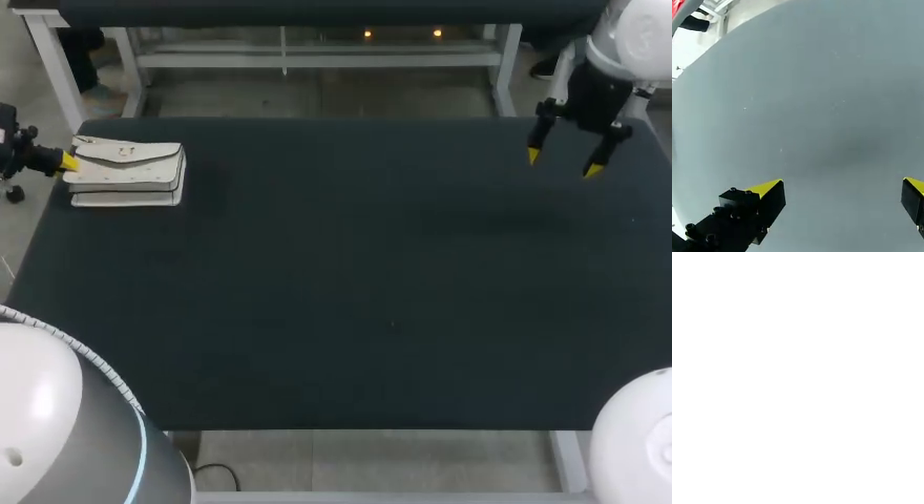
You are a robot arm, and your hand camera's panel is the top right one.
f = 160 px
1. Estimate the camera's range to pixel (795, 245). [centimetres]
It's 27.5 cm away.
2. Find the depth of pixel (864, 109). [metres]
The camera is 0.214 m from pixel (864, 109).
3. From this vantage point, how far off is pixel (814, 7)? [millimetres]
Estimated at 242 mm.
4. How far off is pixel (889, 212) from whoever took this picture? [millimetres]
I'd say 200 mm.
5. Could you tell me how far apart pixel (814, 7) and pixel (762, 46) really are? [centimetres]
12.0 cm
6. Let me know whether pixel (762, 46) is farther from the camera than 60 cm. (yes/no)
No
